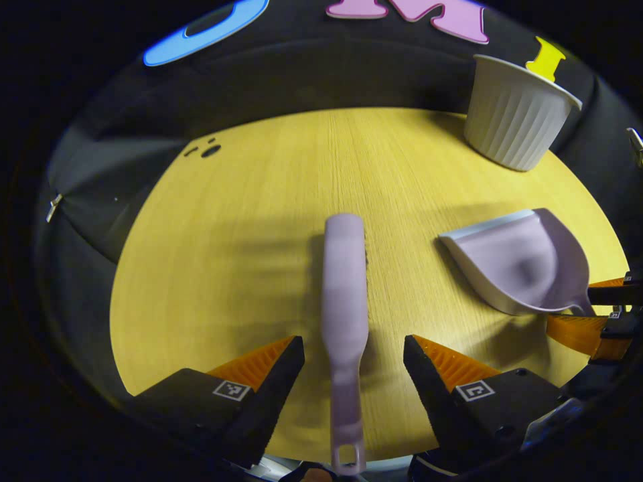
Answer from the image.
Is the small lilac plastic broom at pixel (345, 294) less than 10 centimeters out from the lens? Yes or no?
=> no
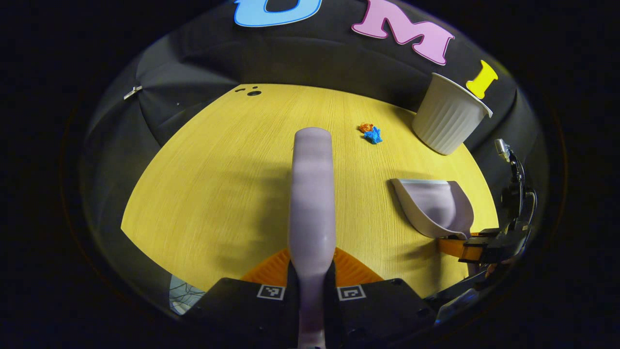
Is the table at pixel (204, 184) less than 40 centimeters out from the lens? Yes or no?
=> yes
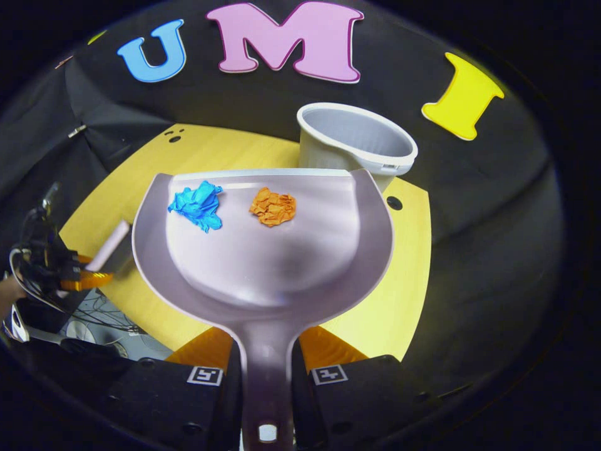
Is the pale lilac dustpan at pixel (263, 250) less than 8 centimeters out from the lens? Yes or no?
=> no
